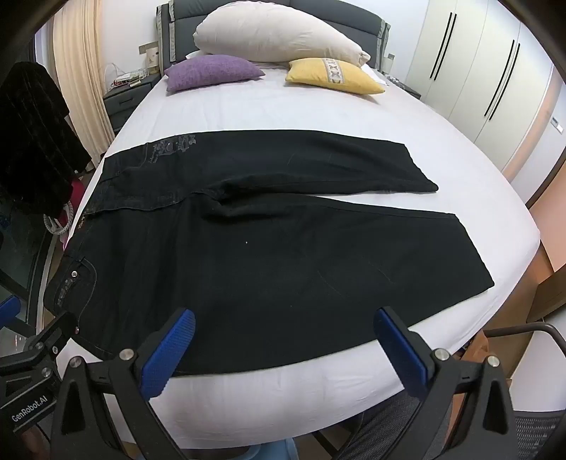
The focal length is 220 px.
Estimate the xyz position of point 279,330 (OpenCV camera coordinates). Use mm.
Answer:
(-4, 90, 207)

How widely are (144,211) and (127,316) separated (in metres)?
0.154

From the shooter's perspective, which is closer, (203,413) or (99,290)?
(203,413)

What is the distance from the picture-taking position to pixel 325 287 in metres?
0.240

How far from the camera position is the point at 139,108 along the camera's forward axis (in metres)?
0.568

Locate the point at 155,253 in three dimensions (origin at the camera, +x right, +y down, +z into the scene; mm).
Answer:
(-159, 15, 237)

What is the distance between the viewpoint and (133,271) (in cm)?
22.0

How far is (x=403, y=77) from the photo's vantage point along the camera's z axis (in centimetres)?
183.4

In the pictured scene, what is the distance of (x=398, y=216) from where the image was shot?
0.321m

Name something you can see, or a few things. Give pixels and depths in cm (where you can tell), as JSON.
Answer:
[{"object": "wardrobe", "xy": [495, 71]}, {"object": "white bed", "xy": [318, 113], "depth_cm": 53.2}]

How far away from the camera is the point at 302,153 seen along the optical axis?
382 mm

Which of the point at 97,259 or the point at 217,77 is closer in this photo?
the point at 97,259

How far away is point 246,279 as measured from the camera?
0.771ft

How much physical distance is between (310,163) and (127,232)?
31.5 cm

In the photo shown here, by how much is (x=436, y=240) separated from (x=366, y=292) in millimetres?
182

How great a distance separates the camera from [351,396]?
17.1 centimetres

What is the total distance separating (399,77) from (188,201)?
2.996m

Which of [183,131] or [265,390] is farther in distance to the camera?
[183,131]
